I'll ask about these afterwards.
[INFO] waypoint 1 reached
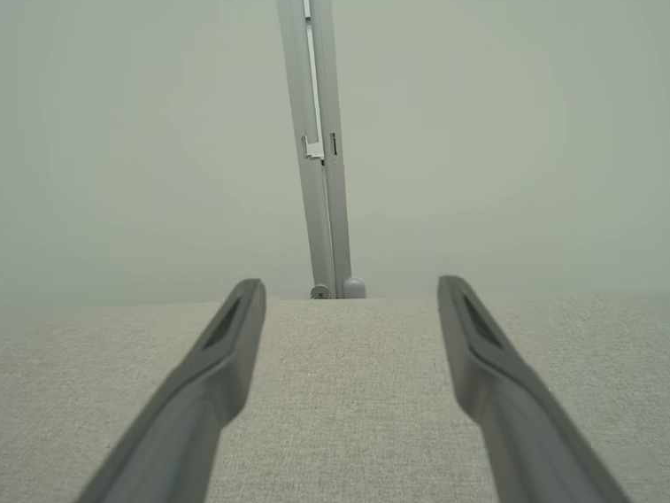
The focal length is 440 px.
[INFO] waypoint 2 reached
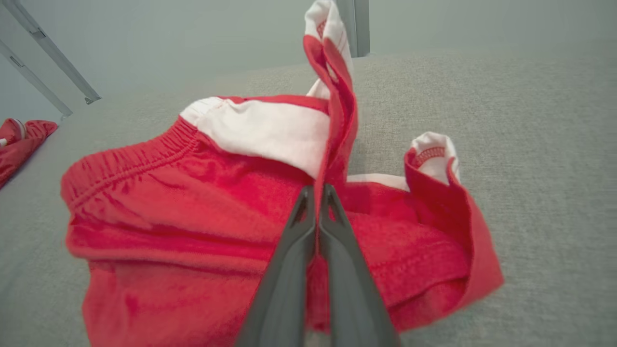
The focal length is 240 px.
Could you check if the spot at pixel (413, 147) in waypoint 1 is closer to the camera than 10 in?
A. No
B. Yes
A
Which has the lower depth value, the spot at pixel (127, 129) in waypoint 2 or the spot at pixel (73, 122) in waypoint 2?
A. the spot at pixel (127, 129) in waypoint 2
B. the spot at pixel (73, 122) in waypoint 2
A
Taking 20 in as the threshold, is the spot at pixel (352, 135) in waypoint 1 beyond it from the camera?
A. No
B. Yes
B
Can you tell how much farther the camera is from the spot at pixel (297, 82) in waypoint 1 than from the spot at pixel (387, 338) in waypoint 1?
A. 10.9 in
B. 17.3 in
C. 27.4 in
A
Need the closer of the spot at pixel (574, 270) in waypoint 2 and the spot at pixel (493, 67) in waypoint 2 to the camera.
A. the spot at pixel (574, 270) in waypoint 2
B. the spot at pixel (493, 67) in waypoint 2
A
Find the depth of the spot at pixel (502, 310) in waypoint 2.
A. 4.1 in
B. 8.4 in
A
